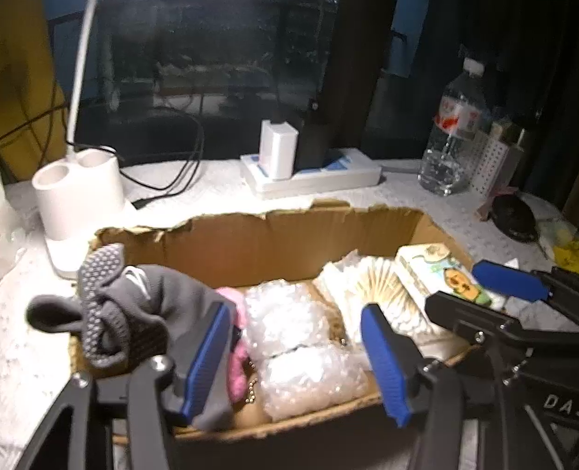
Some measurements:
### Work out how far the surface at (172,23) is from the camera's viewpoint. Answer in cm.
28.4

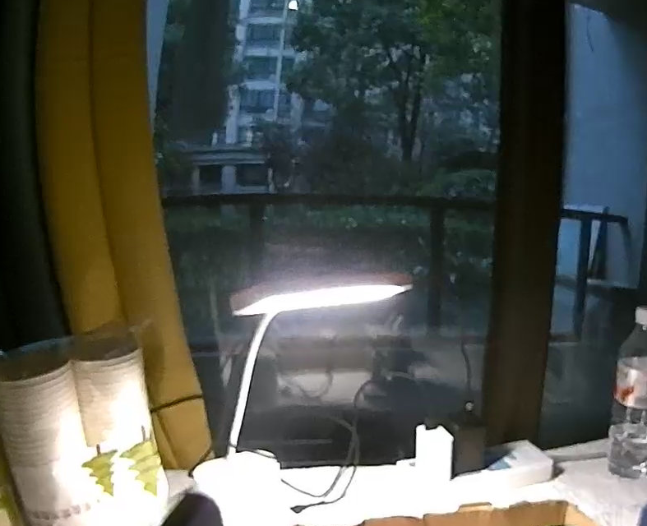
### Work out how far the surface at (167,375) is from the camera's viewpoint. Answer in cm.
55.1

